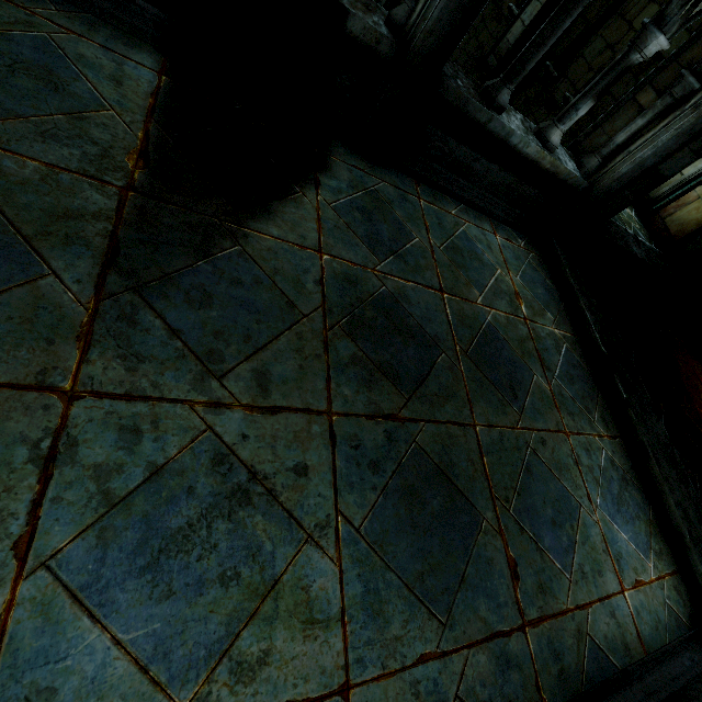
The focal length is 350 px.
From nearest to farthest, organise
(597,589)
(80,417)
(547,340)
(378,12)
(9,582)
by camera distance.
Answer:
(9,582)
(80,417)
(597,589)
(378,12)
(547,340)

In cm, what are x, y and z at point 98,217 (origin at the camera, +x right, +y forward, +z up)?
(-149, 207, 79)

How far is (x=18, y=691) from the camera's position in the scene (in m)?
1.21

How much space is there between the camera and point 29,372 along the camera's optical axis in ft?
5.23

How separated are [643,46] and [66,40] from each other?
16.8ft

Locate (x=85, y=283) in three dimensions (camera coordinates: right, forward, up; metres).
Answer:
(-1.42, 1.88, 0.36)

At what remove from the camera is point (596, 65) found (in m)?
5.45

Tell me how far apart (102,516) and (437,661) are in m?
1.92

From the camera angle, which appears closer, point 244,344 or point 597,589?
point 244,344

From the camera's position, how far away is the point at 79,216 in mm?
2016

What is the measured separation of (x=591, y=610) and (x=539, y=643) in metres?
0.72

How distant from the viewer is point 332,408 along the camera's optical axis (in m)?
2.32

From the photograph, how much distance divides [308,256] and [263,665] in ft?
8.21

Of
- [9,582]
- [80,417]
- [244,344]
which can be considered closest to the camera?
[9,582]

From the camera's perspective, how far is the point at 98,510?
1.51 meters

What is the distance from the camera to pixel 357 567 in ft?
6.44

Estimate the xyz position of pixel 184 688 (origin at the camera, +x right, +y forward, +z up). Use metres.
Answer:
(-0.67, 1.41, -1.36)

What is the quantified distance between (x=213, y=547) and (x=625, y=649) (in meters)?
3.30

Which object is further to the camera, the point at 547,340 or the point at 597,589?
the point at 547,340

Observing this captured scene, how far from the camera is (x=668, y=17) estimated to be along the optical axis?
334 centimetres

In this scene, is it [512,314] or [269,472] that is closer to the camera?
[269,472]

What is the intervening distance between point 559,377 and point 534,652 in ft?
8.81

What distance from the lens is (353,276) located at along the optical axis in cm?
299
